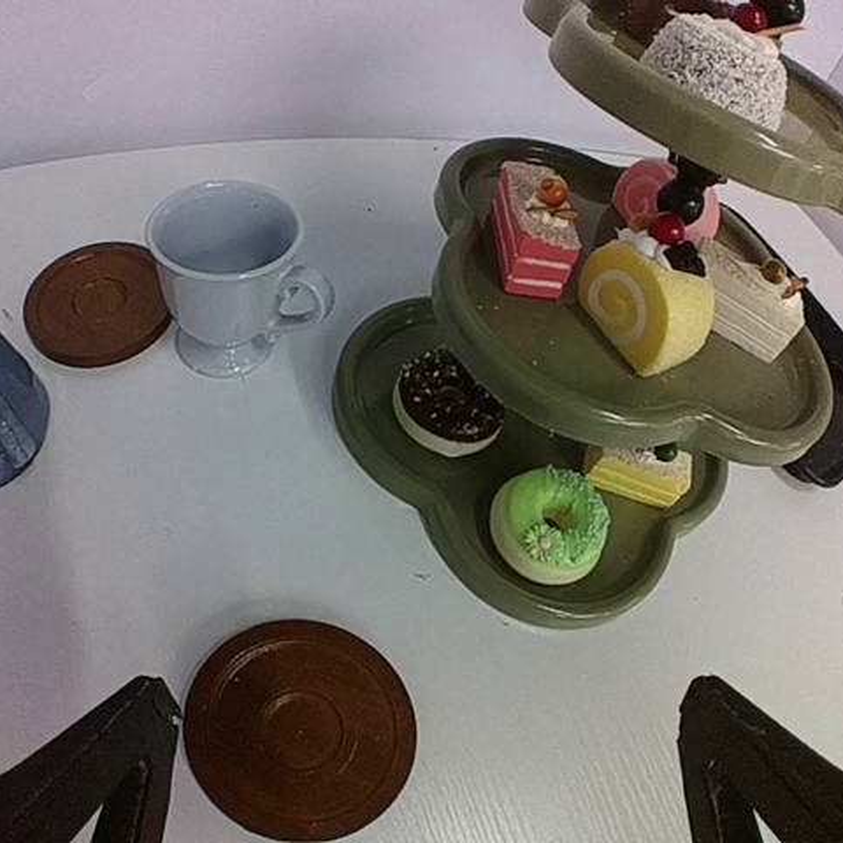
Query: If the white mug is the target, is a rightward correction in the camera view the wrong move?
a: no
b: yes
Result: b
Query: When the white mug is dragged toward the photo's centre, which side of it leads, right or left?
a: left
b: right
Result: b
